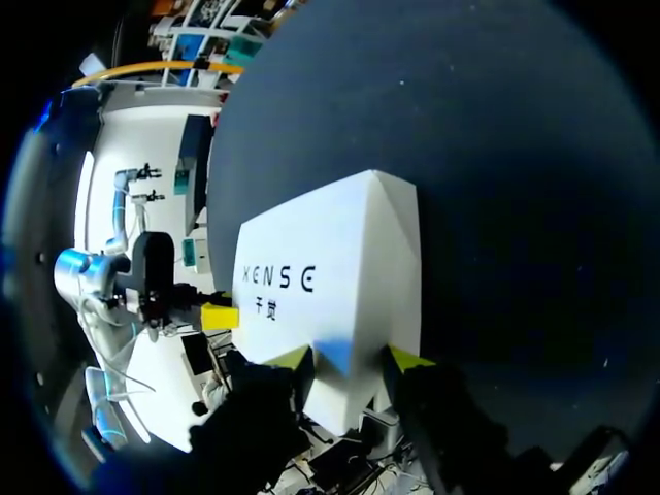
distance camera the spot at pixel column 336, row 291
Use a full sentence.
The camera sees the spot at pixel column 336, row 291 at a depth of 9.9 centimeters.
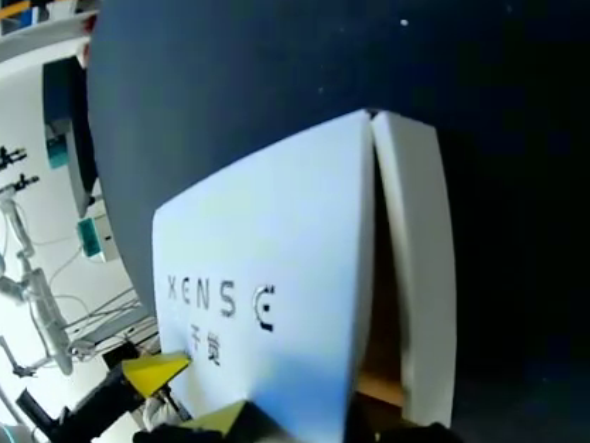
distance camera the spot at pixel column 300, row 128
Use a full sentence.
The camera sees the spot at pixel column 300, row 128 at a depth of 14.4 centimeters.
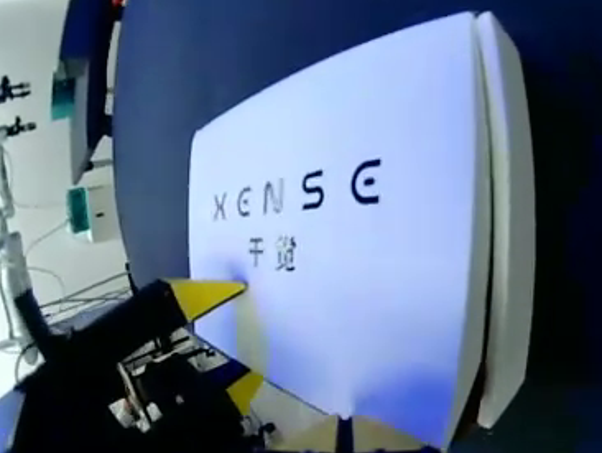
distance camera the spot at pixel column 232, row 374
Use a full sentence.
The camera sees the spot at pixel column 232, row 374 at a depth of 17.0 centimeters.
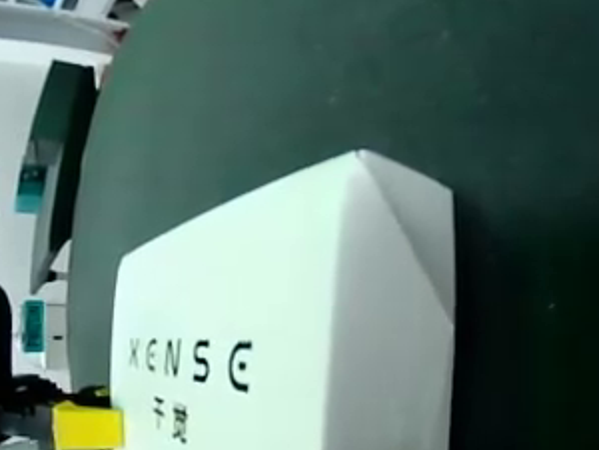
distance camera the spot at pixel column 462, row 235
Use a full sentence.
The camera sees the spot at pixel column 462, row 235 at a depth of 12.2 centimeters.
